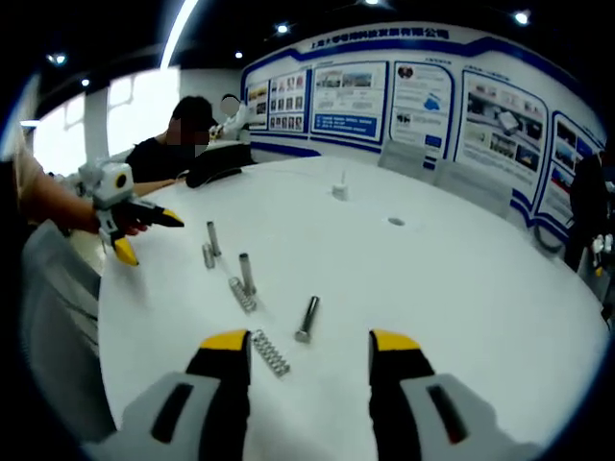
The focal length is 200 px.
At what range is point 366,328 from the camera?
0.206 meters

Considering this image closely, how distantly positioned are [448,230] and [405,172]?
1.511 m

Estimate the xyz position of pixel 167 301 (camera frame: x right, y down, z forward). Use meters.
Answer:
(-0.189, 0.084, 0.209)

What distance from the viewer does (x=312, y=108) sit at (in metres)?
2.499

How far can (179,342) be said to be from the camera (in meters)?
0.165

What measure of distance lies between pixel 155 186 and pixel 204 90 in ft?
13.640

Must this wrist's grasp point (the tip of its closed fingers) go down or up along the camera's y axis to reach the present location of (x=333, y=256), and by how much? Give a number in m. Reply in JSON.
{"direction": "up", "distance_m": 0.031}

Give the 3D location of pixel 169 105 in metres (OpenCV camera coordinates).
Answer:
(-2.740, -2.575, 2.566)

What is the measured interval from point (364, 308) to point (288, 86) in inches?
140.10

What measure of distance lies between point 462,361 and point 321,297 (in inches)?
7.93

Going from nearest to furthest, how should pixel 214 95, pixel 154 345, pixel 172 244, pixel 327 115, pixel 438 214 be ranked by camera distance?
pixel 154 345 → pixel 172 244 → pixel 438 214 → pixel 327 115 → pixel 214 95

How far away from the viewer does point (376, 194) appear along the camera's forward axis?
59.7 centimetres

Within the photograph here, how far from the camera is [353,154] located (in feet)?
7.720

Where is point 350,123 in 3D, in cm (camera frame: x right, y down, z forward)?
(49.0, -141.7, 219.3)

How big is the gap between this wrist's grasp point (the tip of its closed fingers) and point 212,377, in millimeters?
79

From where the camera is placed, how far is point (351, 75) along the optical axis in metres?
1.862

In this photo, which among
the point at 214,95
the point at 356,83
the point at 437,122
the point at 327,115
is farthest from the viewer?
the point at 214,95

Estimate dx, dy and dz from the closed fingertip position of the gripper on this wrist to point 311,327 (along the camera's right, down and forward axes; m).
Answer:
(-0.003, 0.037, 0.080)

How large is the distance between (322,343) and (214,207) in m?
0.406

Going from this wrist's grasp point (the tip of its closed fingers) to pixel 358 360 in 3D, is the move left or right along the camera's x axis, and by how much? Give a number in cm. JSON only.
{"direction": "right", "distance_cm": 4.4}

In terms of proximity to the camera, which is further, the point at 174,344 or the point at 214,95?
the point at 214,95

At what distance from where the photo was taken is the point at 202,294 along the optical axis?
23.0 cm

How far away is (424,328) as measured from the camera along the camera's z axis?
20.1 centimetres

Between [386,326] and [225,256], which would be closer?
[386,326]

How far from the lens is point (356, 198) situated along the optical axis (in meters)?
0.555

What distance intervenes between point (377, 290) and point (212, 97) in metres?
4.865
